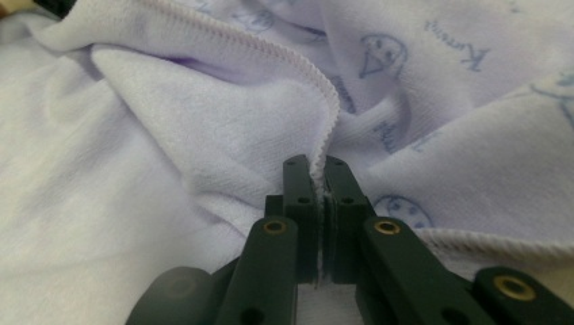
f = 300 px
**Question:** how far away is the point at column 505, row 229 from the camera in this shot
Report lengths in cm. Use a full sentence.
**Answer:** The depth of the point at column 505, row 229 is 9.1 centimetres.

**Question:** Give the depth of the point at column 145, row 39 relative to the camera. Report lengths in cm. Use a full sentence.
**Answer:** From where the picture was taken, the point at column 145, row 39 is about 19.6 centimetres away.

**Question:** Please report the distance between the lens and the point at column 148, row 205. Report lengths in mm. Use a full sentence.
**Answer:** Measured from the camera, the point at column 148, row 205 is 161 millimetres away.

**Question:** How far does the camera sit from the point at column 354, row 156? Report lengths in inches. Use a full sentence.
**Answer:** Relative to the camera, the point at column 354, row 156 sits at a depth of 5.3 inches.

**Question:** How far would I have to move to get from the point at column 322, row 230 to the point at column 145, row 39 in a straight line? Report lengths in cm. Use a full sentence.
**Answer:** In the real scene, the point at column 322, row 230 and the point at column 145, row 39 are separated by 18.2 centimetres, point to point.

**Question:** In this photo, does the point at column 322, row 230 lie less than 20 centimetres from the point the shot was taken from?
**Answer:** yep

